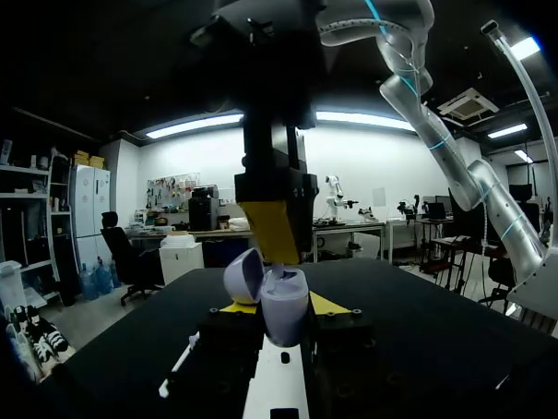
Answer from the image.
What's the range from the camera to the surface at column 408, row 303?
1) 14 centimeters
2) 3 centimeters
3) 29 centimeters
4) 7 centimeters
3

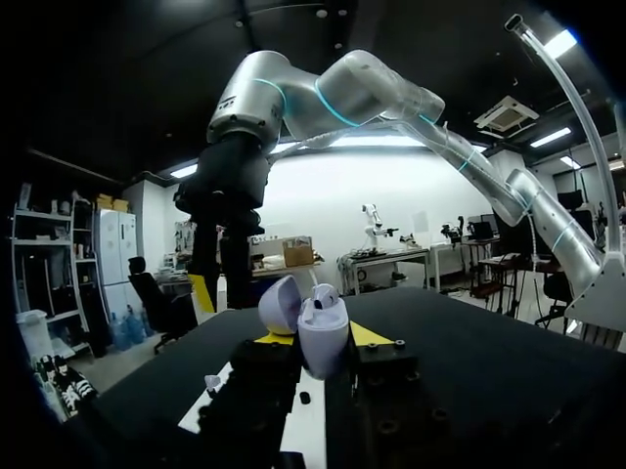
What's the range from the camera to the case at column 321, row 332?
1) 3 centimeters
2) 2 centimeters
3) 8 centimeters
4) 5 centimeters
3

